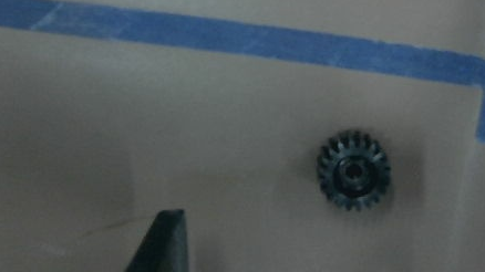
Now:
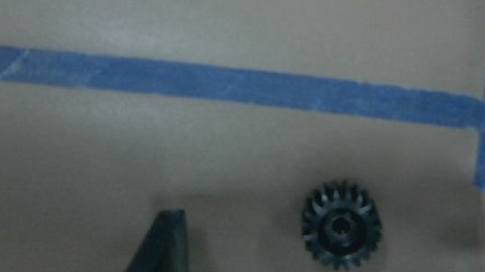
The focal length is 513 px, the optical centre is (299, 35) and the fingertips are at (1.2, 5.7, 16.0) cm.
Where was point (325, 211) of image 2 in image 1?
[340, 157]
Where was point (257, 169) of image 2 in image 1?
[277, 119]
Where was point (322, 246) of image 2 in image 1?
[336, 188]
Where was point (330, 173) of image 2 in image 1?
[345, 123]
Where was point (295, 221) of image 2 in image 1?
[311, 166]
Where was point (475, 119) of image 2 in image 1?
[480, 78]
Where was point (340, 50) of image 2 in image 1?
[358, 10]
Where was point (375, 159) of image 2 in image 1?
[387, 112]
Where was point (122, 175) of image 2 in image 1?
[149, 122]
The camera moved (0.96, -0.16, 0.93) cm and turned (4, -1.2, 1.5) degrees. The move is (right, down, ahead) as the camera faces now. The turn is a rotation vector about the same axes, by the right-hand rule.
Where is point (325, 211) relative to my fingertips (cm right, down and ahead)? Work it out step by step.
In image 1: (340, 157)
Lens distortion: small
With the camera's turn undone = (340, 157) rotated by (-4, 1.2, -1.5) degrees = (355, 195)
Parallax in x = 355 - 325 = 30 px
Pixels from centre = 355 - 299 = 56 px
Depth = (focal length * move right - pixels from centre * move ahead) / parallax = (513 * 0.96 - 56 * 0.93) / 30 = (492.48 - 52.08) / 30 = 440.4 / 30 = 14.7 cm
Right of the camera = (x - centre x) * depth / focal length = (325 - 299) * 14.7 / 513 = 0.7 cm
Down from the camera = (y - centre y) * depth / focal length = (211 - 35) * 14.7 / 513 = 5.0 cm
From the fingertips = (right, down, depth) - fingertips = (0.7, 5.0, 14.7) - (1.2, 5.7, 16.0) = (-0.5, -0.7, -1.3) cm
Would the fingertips close on that exact spot? yes
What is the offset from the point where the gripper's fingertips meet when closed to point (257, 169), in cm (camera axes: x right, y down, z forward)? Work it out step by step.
In image 1: (277, 119)
Lens distortion: small
With the camera's turn undone = (277, 119) rotated by (-4, 1.2, -1.5) degrees = (290, 157)
Parallax in x = 290 - 257 = 33 px
Pixels from centre = 290 - 299 = -9 px
Depth = (focal length * move right - pixels from centre * move ahead) / parallax = (513 * 0.96 - (-9) * 0.93) / 33 = (492.48 - (-8.37)) / 33 = 500.85 / 33 = 15.2 cm
Right of the camera = (x - centre x) * depth / focal length = (257 - 299) * 15.2 / 513 = -1.2 cm
Down from the camera = (y - centre y) * depth / focal length = (169 - 35) * 15.2 / 513 = 4.0 cm
From the fingertips = (right, down, depth) - fingertips = (-1.2, 4.0, 15.2) - (1.2, 5.7, 16.0) = (-2.4, -1.7, -0.8) cm
Would the fingertips close on that exact spot? no
